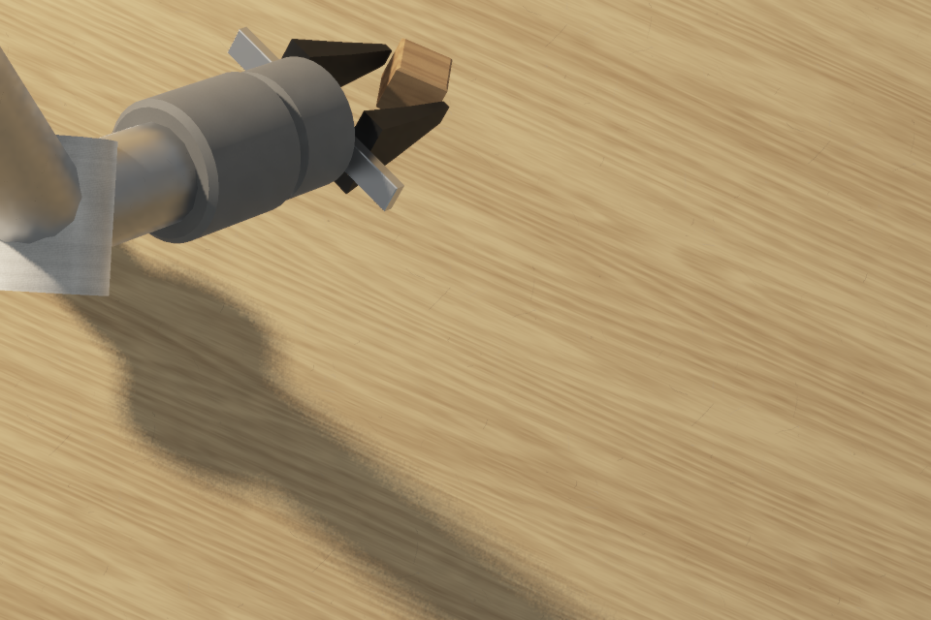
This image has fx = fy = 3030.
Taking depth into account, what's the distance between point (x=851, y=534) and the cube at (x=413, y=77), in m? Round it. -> about 0.5 m
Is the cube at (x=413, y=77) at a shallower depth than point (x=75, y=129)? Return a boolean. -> true
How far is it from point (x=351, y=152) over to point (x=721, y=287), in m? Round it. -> about 0.4 m
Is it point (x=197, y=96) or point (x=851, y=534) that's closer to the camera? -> point (x=197, y=96)
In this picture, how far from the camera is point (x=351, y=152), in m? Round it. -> about 1.4 m
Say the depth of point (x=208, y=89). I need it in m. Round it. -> about 1.3 m
